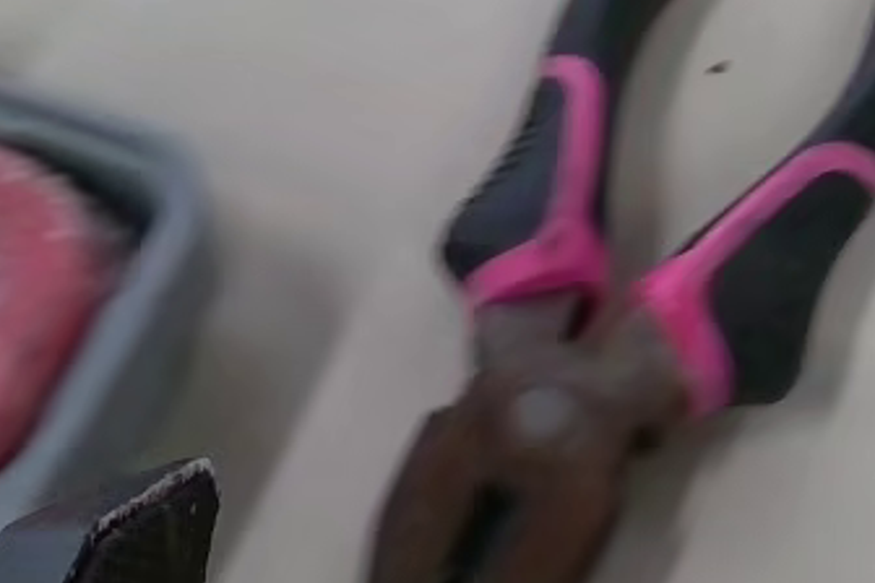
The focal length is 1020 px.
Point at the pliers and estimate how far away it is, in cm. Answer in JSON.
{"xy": [493, 524], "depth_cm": 11.7}
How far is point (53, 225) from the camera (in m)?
0.130
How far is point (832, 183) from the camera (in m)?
0.134
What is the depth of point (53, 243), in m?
0.129
